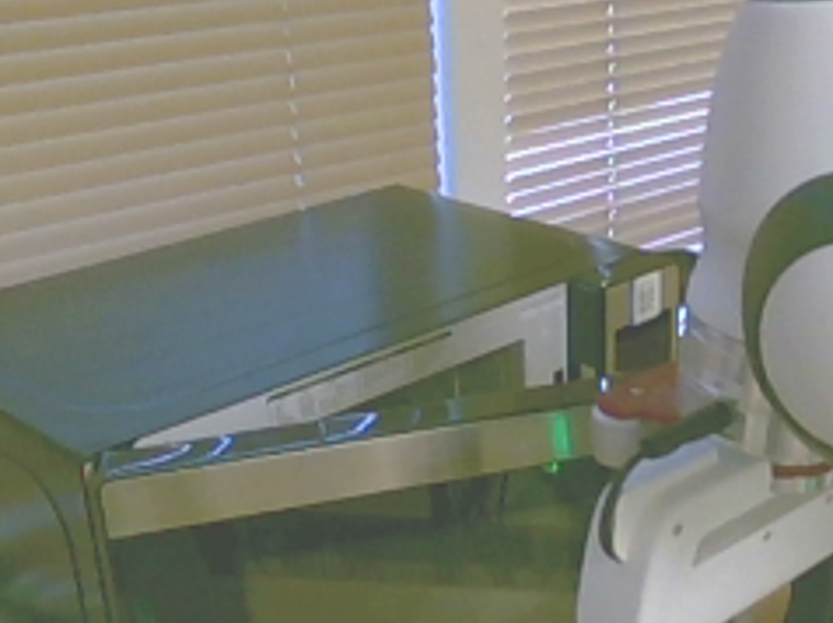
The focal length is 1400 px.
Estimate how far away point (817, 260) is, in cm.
39.8
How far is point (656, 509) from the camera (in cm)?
51.8
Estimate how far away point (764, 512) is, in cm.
57.1
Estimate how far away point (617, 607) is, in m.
0.534
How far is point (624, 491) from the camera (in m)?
0.516
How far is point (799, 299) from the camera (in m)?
0.402
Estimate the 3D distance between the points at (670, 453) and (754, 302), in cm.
11.6
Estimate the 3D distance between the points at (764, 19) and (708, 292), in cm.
10.4
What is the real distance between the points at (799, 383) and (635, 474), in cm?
12.0
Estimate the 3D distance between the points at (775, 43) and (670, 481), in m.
0.162
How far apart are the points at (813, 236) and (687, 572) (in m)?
0.182
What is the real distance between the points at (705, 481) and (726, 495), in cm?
1.5
